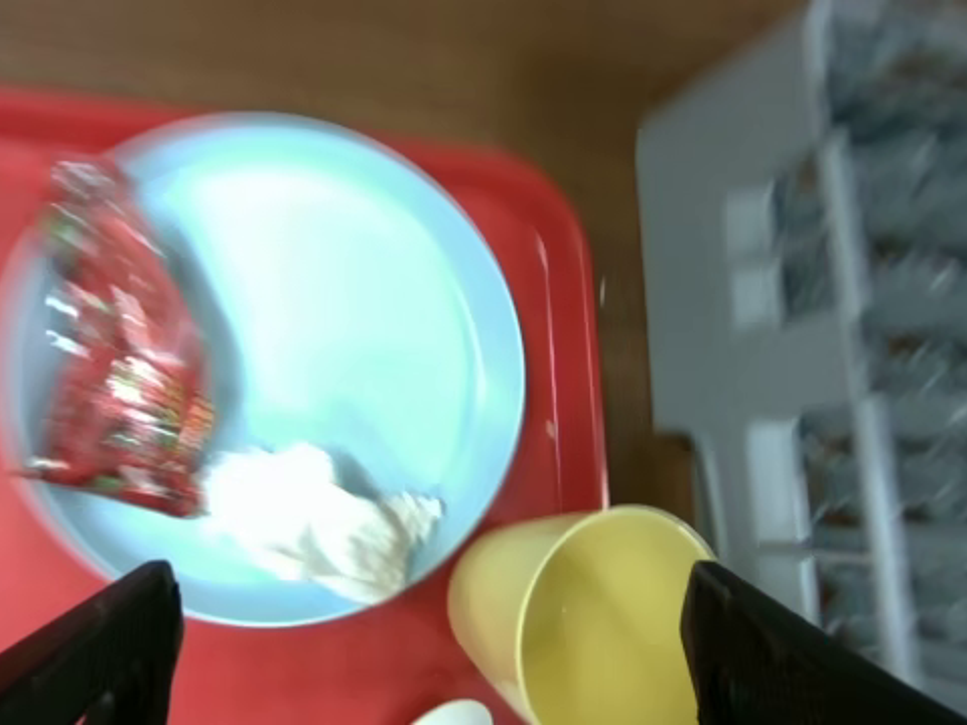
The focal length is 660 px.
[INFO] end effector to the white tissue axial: 97 mm
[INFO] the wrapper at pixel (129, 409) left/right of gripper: Left
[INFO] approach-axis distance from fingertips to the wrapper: 121 mm
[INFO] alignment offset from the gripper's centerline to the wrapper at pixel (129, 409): Left: 104 mm and down: 39 mm
